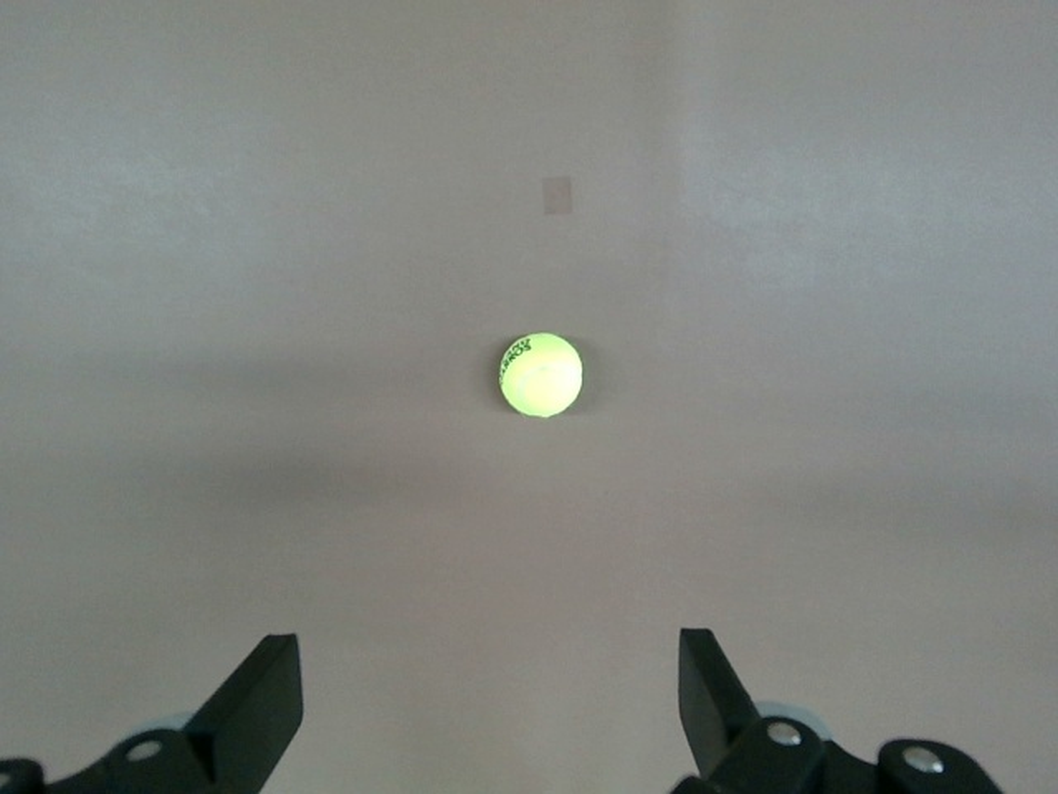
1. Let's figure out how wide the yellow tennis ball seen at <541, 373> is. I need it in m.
0.065 metres
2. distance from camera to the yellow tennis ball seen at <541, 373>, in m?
0.499 metres
